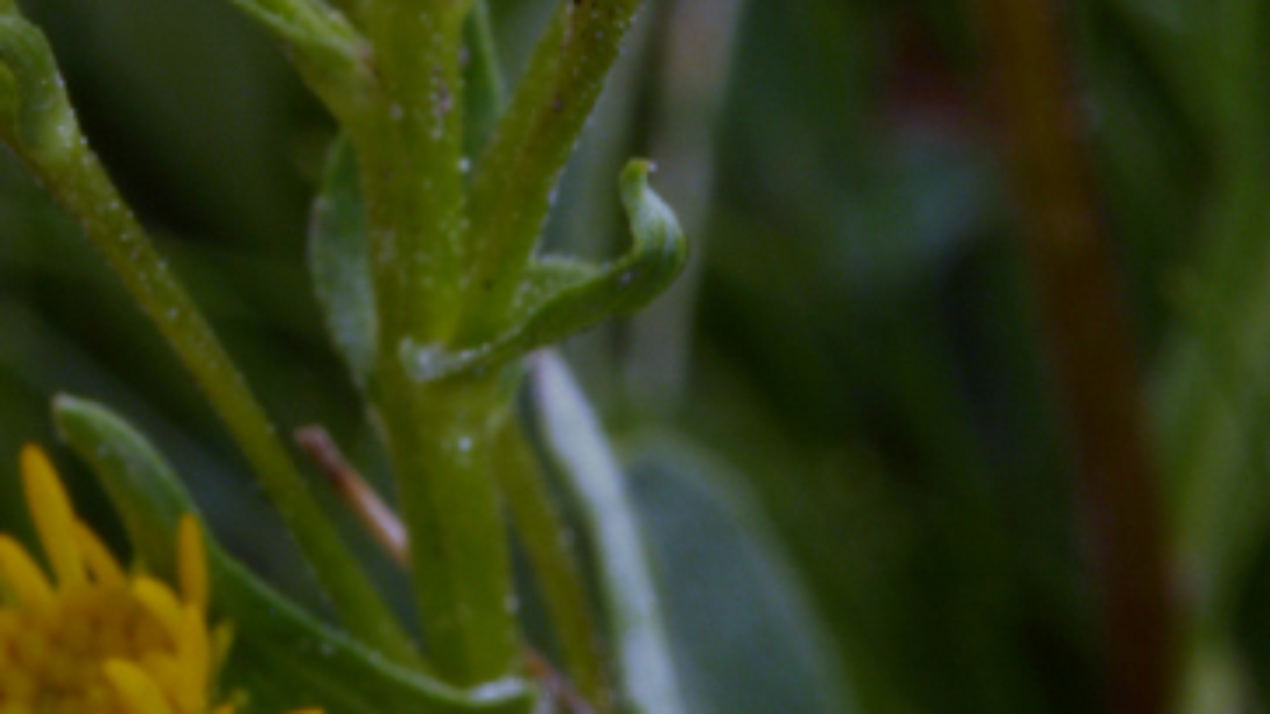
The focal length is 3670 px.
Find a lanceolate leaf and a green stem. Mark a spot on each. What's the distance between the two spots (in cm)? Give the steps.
Lanceolate leaf: pixel (264, 607), depth ~ 10.0 cm
Green stem: pixel (190, 341), depth ~ 10.0 cm
Difference across the image ~ 0.7 cm
Depth difference = 10.0 - 10.0 = 0.0 cm
Straight-line distance = sqrt(difference across the image**2 + depth difference**2) = sqrt(0.7**2 + 0.0**2) = 0.7 cm
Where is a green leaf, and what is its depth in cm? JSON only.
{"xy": [621, 579], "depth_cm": 11.4}
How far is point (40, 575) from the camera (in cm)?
10.5
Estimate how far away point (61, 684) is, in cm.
10.4
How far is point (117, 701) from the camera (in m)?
0.103
